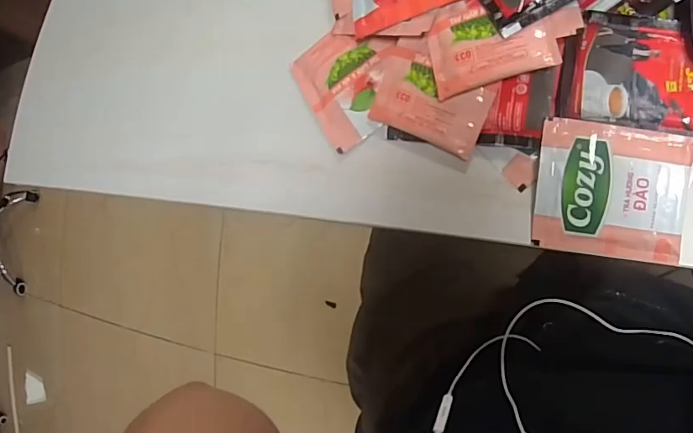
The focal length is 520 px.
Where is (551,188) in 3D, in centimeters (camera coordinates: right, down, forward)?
(9.9, -1.5, 23.8)

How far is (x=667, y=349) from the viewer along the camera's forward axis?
0.284 m

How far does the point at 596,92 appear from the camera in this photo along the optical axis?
226 millimetres

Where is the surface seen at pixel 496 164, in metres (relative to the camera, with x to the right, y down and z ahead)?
(0.078, -0.028, 0.261)

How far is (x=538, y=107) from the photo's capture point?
0.239 m

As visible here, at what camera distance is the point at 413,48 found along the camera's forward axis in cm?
27.1

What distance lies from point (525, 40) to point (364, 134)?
104 mm

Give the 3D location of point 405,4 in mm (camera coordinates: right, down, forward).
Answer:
(26, -117, 267)

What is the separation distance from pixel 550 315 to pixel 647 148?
0.200 metres

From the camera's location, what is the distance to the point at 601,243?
0.231m

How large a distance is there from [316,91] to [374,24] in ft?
0.179

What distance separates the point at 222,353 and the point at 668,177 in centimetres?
115.2

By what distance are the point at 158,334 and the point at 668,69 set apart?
52.35 inches

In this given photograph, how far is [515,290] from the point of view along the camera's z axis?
47.7 cm

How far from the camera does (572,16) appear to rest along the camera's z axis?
0.232m

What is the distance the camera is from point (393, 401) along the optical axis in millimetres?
476

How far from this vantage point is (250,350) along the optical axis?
1.174 meters
